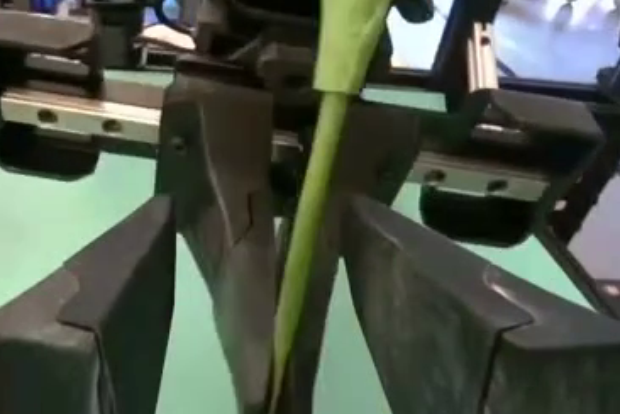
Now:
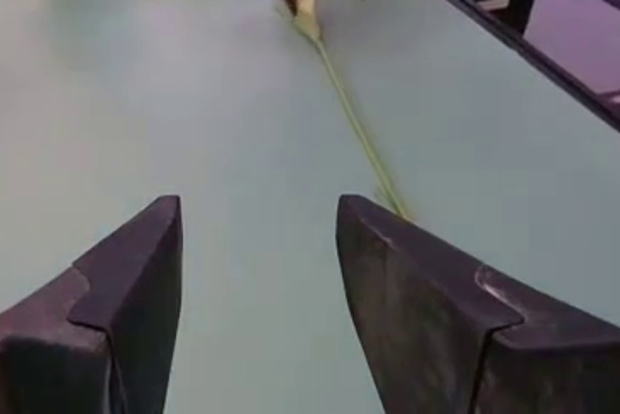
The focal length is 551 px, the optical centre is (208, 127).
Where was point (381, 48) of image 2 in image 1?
hidden
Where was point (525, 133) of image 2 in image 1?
out of view
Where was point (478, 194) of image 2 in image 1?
out of view
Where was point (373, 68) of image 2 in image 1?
hidden
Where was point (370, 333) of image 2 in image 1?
on the gripper
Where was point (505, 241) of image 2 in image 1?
out of view
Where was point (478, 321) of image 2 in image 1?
on the gripper
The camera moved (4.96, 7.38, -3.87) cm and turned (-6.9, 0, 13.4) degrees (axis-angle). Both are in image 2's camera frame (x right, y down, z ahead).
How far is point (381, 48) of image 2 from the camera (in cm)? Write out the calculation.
Match in image 1: hidden, so can't triangulate
Estimated depth ≈ 43.3 cm
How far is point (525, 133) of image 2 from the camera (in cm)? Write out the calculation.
Match in image 1: out of view, so can't triangulate
Estimated depth ≈ 33.9 cm
